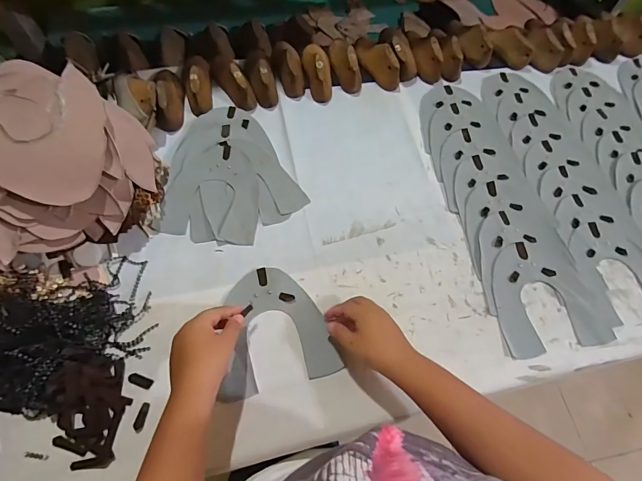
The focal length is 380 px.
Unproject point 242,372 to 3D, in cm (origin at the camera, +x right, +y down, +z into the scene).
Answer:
(-9.9, 16.8, 47.5)

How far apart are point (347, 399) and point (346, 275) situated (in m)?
0.170

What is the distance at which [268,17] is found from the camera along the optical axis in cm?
101.6

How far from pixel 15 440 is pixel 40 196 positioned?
28.7cm

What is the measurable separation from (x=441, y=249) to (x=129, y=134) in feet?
1.585

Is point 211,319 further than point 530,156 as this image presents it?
No

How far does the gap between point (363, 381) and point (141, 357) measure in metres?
0.286

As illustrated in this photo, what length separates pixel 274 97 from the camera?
69.3cm

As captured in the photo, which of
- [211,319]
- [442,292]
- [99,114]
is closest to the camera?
[211,319]

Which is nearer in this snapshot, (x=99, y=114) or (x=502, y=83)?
(x=99, y=114)

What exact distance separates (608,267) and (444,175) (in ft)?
0.934

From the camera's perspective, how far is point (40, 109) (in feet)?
1.556

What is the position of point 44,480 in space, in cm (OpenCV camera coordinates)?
(-30.6, 26.6, 41.1)

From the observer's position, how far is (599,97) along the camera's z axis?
0.751 m

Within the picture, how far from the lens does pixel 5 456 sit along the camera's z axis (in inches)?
16.58

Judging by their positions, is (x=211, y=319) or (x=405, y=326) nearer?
(x=211, y=319)

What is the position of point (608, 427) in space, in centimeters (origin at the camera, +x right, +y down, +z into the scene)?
(97.7, 63.6, 127.4)

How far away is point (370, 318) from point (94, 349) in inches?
13.78

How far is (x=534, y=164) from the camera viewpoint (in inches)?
26.33

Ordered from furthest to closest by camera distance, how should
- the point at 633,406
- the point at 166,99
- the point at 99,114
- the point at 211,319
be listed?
the point at 633,406, the point at 166,99, the point at 99,114, the point at 211,319

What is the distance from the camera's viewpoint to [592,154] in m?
0.691

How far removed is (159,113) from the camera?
25.01 inches

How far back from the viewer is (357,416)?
1.516 ft
